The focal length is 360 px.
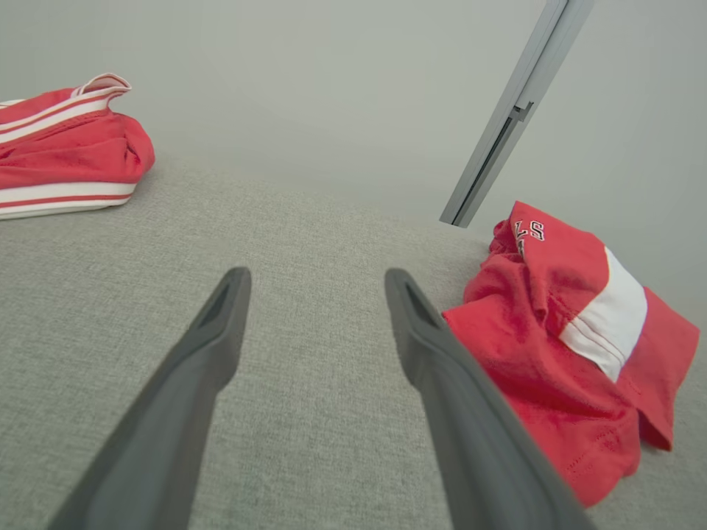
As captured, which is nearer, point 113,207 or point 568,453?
point 568,453

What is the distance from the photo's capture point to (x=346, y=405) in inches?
7.59

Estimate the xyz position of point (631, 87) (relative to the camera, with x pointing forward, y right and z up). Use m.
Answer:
(0.616, 0.471, 0.302)

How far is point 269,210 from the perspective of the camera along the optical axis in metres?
0.33

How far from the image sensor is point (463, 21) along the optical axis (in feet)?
1.86

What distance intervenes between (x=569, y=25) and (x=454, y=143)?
9.65 inches

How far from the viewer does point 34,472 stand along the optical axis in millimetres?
131

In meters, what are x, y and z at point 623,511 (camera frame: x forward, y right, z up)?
(0.194, 0.142, -0.129)

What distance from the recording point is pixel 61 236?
22.8 cm

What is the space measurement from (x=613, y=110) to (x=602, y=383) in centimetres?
62.8

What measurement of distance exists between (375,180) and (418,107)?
0.15 metres

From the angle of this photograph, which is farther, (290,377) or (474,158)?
(474,158)

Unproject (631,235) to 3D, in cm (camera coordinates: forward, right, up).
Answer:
(77.2, 57.7, 6.2)

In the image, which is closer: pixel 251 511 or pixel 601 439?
pixel 251 511

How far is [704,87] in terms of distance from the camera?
608mm

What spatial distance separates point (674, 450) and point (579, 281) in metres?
0.13

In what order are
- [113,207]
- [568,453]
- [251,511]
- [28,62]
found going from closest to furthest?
[251,511] → [568,453] → [113,207] → [28,62]

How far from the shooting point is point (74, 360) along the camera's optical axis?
16.8 cm

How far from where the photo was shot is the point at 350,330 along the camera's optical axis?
0.768ft

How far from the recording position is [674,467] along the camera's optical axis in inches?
8.89

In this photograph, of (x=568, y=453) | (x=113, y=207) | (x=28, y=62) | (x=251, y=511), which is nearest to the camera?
(x=251, y=511)

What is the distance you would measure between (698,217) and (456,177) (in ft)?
1.64

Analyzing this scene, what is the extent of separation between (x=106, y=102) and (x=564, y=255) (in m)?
0.38
